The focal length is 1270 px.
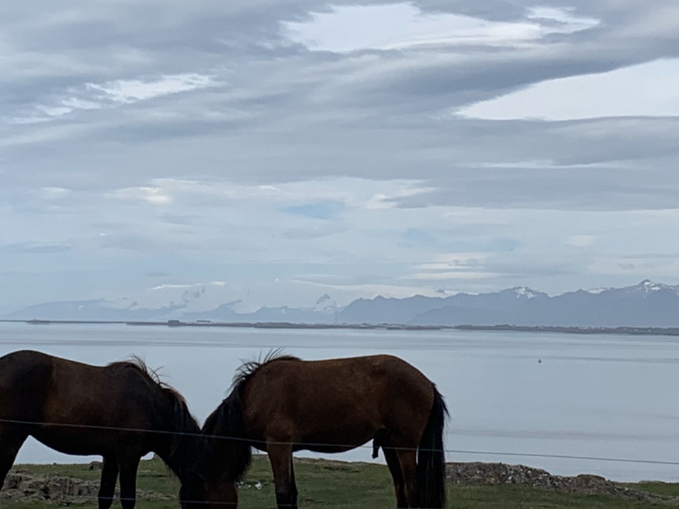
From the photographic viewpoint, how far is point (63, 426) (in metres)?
15.8

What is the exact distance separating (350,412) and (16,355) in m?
4.24

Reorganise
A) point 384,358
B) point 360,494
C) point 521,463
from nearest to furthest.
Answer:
point 384,358 < point 360,494 < point 521,463

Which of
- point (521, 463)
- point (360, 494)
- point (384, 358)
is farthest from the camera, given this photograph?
point (521, 463)

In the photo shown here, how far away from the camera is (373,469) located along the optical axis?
94.9ft

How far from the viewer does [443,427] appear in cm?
1577

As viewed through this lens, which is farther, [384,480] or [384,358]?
[384,480]

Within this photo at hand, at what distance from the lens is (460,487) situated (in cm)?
2416

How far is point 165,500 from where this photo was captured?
70.6 ft

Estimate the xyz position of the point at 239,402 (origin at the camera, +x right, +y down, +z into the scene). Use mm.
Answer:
(-1245, 1848, 15736)

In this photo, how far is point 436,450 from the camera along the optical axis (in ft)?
51.4

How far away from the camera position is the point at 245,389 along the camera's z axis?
51.6 feet

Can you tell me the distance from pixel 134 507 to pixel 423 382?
5.28m

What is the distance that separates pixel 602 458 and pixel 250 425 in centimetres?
2624

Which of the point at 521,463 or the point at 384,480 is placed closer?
the point at 384,480

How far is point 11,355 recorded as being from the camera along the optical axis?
1606 centimetres

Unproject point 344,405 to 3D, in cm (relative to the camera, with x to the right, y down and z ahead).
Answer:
(6, 184, 1542)

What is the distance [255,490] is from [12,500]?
449cm

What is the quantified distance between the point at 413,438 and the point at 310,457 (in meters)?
18.2

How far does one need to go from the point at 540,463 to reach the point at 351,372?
95.5ft

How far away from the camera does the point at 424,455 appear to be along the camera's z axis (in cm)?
1565

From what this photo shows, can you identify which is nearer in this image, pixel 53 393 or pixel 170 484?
pixel 53 393

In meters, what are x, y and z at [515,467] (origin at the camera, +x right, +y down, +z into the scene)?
(3.67, 4.46, 26.80)
